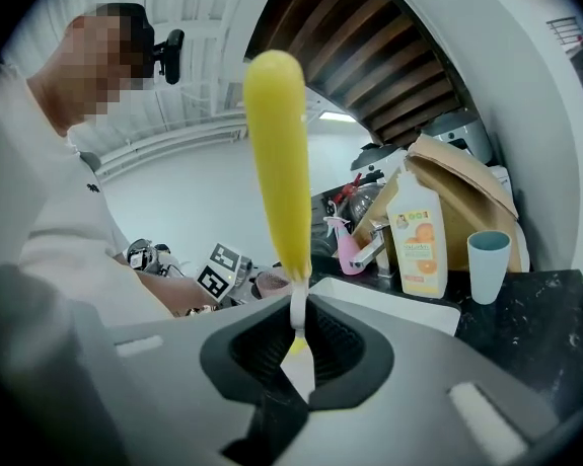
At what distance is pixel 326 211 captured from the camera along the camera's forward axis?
2.593 feet

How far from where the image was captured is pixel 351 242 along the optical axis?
0.477m

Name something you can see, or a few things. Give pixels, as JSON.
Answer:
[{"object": "yellow handle", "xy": [279, 161]}]

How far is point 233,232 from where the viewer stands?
7.394ft

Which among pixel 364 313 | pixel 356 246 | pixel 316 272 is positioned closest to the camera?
pixel 364 313

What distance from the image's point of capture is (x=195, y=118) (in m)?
1.642

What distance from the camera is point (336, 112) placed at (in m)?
2.335

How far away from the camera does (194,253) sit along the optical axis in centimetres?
202.6

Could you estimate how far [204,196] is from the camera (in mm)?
2081

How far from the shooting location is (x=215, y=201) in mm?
2146

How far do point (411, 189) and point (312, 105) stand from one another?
9.256 ft

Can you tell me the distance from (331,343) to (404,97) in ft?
7.545

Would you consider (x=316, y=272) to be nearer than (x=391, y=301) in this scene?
No

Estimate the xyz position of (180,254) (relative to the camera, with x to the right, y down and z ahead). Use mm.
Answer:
(-1569, 326, 1949)

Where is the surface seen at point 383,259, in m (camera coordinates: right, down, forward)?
(0.253, 0.078, 0.380)

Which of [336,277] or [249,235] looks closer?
[336,277]

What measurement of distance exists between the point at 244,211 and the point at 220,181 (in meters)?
0.588

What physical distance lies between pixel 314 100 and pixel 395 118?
4.590ft
